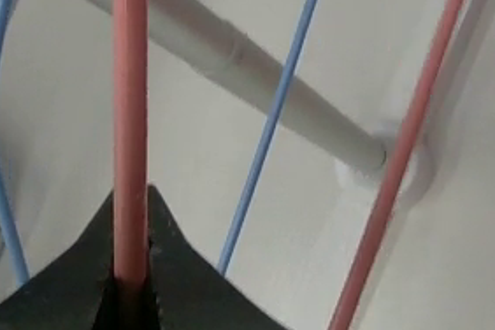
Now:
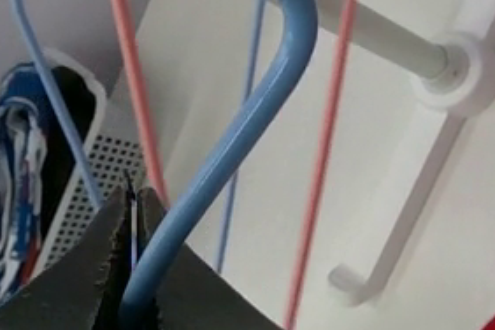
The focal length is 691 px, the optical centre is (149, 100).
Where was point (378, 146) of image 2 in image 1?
[293, 237]
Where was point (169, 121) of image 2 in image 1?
[28, 196]
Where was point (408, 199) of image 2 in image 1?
[340, 302]
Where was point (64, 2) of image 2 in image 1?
out of view
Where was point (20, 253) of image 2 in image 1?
out of view
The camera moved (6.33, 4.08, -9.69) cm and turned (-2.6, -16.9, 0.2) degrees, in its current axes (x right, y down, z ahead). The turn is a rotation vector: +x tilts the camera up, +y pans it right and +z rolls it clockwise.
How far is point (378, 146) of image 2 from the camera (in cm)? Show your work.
Same point in image 1: (293, 237)
Lens distortion: small
Corrected for the turn = (293, 237) rotated by (2.6, 16.9, -0.2) degrees = (525, 217)
Parallax in x = 525 - 378 = 147 px
Pixels from centre = 525 - 149 = 376 px
Depth = (focal length · move right - pixels from centre · move ahead) / parallax = (691 · 6.33 - 376 · (-9.69)) / 147 = (4374.03 - (-3643.44)) / 147 = 8017.47 / 147 = 54.5 cm
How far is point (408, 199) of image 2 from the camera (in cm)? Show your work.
Same point in image 1: (340, 302)
Lens distortion: small
Corrected for the turn = (340, 302) rotated by (2.6, 16.9, -0.2) degrees = (583, 293)
Parallax in x = 583 - 408 = 175 px
Pixels from centre = 583 - 149 = 434 px
Depth = (focal length · move right - pixels from centre · move ahead) / parallax = (691 · 6.33 - 434 · (-9.69)) / 175 = (4374.03 - (-4205.46)) / 175 = 8579.49 / 175 = 49.0 cm
